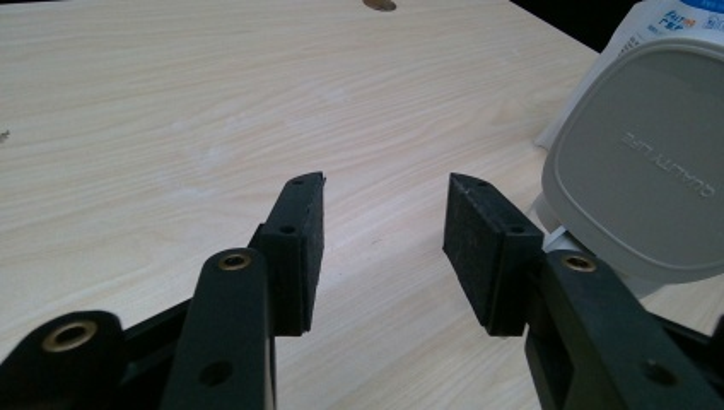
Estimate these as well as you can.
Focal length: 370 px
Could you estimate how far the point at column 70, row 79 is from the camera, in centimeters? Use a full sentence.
The camera is separated from the point at column 70, row 79 by 31.9cm.
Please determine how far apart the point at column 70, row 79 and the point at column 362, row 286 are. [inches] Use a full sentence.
The 3D distance between the point at column 70, row 79 and the point at column 362, row 286 comes to 12.2in.
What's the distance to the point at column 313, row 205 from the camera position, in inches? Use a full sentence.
Along the camera's viewing axis, the point at column 313, row 205 is 3.8in out.
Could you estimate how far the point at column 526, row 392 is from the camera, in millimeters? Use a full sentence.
The range from the camera to the point at column 526, row 392 is 213mm.
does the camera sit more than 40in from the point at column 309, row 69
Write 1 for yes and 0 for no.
0
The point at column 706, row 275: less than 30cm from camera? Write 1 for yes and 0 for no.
1
